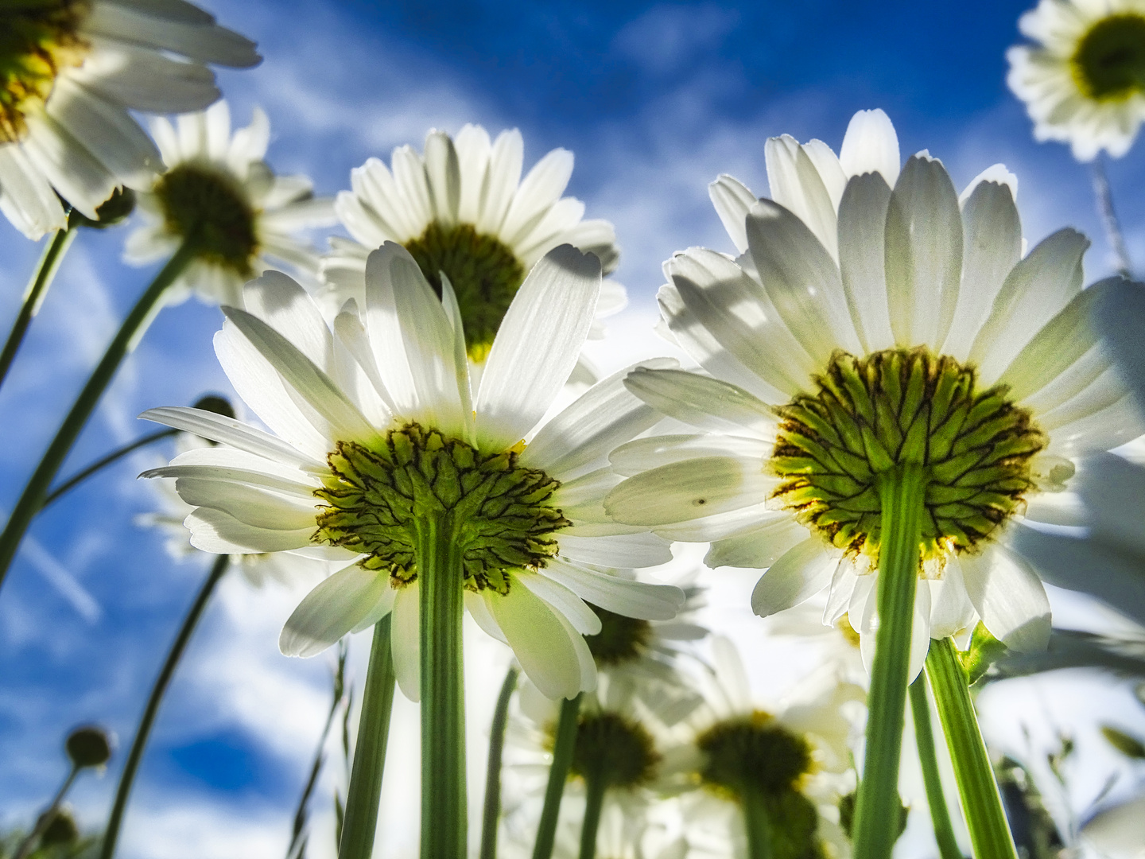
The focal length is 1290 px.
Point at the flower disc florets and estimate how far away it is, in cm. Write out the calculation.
Location: (895, 434)
Edge pixels: (777, 445), (1035, 452)
Size in the image = √((1035 − 777)² + (452 − 445)²) = 258 px
Physical size ≈ 1.9 cm
Depth = focal length × physical size / size in the image = 1290 × 1.9 / 258 = 9.5 cm
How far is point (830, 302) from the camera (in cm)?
9.1
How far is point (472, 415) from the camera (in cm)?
9.9
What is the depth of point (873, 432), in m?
0.10
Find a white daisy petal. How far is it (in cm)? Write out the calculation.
Location: (536, 346)
Edge pixels: (490, 447), (580, 252)
Size in the image = √((580 − 490)² + (447 − 252)²) = 215 px
Physical size ≈ 1.6 cm
Depth = focal length × physical size / size in the image = 1290 × 1.6 / 215 = 9.6 cm
